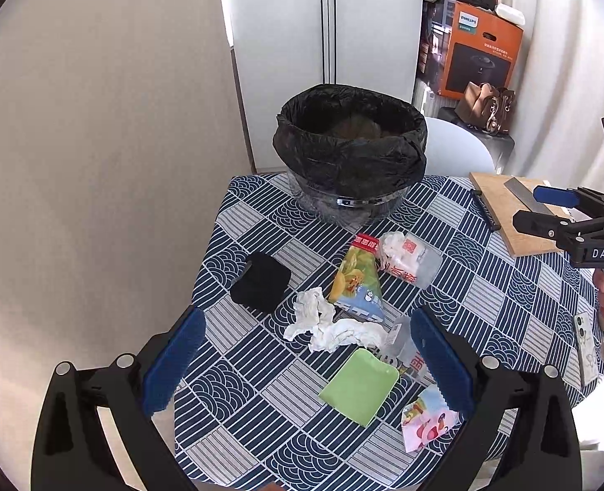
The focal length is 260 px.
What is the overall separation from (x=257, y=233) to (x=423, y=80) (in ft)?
4.320

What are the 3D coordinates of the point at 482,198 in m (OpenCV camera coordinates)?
(0.419, -0.106, 0.479)

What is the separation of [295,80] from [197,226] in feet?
3.156

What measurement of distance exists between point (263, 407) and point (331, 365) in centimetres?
11.0

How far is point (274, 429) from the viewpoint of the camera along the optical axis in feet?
0.880

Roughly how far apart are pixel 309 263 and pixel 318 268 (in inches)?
0.68

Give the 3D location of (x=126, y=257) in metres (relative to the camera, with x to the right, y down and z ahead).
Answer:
(-0.365, 0.028, 0.441)

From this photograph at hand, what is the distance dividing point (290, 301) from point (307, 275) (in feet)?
0.168

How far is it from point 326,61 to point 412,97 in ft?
1.825

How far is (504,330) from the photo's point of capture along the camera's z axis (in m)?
0.309

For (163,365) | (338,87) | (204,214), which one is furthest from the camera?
(204,214)

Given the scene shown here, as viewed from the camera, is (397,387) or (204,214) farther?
(204,214)

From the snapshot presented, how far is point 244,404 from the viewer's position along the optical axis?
28.9 cm

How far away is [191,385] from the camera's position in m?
0.302

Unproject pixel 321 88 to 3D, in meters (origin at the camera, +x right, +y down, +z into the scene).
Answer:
(0.037, -0.303, 0.426)

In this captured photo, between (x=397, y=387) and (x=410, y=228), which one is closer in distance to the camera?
(x=397, y=387)

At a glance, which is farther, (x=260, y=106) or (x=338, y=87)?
(x=260, y=106)

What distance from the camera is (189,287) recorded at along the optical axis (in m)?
0.731

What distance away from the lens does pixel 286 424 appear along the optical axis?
10.71 inches

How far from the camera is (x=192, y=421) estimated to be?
26.8cm

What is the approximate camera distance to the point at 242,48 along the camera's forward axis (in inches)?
39.79

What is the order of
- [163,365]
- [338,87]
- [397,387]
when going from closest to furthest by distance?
[163,365]
[397,387]
[338,87]

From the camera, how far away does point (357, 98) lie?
1.448ft
